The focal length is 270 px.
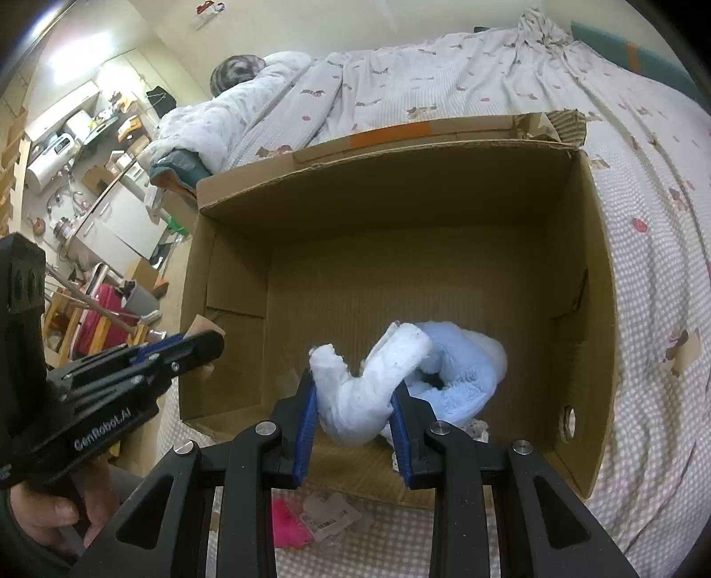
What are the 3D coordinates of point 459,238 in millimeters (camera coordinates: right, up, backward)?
(88, 58, -210)

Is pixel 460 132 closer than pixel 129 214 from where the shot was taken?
Yes

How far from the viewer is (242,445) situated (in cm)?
6.8

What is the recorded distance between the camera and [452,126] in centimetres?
24.4

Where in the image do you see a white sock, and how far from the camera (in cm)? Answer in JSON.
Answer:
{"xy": [365, 387], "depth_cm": 10.9}

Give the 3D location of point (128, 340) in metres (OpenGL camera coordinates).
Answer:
(-1.301, -0.187, -1.178)

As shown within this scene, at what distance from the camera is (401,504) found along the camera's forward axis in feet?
0.35

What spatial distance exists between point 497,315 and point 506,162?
0.377 feet

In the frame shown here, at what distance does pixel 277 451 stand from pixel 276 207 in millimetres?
182

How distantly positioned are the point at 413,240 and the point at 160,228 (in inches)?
113.13

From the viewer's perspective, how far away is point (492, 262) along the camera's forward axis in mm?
197

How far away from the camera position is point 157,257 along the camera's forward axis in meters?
2.02

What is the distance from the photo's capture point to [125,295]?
1353 millimetres

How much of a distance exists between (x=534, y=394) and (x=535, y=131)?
20.8cm

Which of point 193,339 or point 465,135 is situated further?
point 465,135

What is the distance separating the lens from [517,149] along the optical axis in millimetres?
107

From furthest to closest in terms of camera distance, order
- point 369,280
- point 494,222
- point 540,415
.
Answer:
point 369,280
point 494,222
point 540,415

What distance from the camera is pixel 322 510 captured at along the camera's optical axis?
0.573ft

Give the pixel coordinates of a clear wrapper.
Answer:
[331,515]
